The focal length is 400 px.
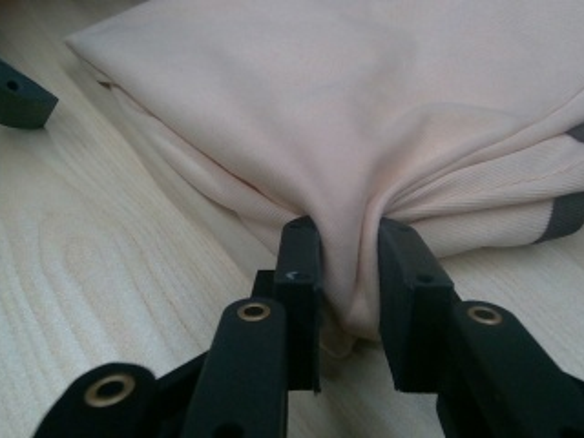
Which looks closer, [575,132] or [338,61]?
[575,132]

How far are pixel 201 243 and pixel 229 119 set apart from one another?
0.129ft

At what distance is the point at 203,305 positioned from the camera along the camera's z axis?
0.361 feet

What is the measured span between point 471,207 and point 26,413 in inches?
4.59

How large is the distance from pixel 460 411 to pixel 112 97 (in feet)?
0.519

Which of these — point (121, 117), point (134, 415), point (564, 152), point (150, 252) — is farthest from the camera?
point (121, 117)

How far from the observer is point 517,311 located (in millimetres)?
107

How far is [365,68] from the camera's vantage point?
0.400ft

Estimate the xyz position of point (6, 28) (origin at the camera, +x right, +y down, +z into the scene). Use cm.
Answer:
(-13.1, -8.8, 18.6)

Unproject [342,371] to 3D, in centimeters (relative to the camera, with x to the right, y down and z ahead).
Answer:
(1.3, 3.8, 9.8)

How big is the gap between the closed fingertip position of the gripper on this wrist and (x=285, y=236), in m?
0.032

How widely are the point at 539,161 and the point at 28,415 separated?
0.449ft

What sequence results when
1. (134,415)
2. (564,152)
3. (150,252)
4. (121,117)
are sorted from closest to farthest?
(134,415) → (564,152) → (150,252) → (121,117)

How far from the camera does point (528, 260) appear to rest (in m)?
0.115

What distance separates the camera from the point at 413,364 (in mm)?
69

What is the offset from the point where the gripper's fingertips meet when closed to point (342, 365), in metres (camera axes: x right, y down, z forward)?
(-0.001, 0.029, -0.018)

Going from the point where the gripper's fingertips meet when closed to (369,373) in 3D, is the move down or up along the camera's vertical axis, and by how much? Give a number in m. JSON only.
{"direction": "down", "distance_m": 0.032}

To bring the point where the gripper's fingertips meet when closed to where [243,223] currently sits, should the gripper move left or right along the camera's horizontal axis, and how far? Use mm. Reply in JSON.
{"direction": "left", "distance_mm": 26}

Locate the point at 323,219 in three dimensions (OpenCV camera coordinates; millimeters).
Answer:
(7, 0, 87)

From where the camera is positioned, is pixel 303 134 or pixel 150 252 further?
pixel 150 252

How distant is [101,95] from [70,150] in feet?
0.097

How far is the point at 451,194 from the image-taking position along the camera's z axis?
93 millimetres

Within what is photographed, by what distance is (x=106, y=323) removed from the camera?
0.108m

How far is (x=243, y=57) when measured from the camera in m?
0.130

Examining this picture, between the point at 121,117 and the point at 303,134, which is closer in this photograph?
the point at 303,134

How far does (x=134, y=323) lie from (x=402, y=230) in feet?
0.244

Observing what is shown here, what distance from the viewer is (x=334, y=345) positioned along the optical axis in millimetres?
87
